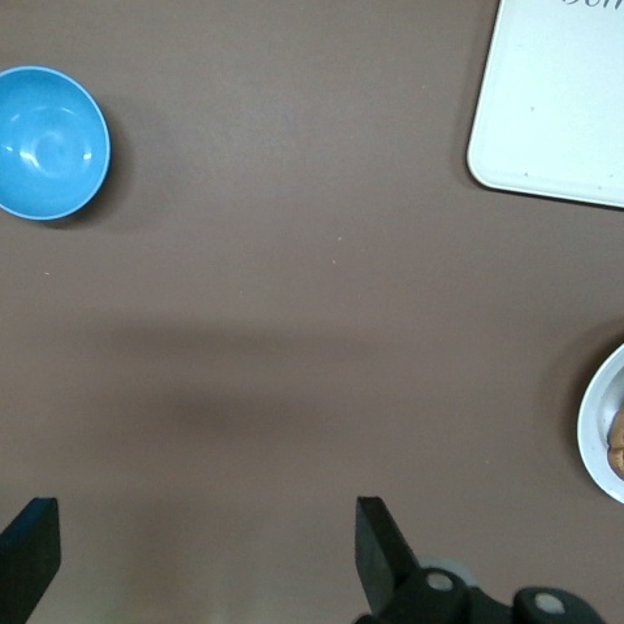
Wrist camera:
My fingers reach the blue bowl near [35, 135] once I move one hundred ninety-one millimetres to the left, two hundred eleven millimetres up and three hundred forty-seven millimetres forward.
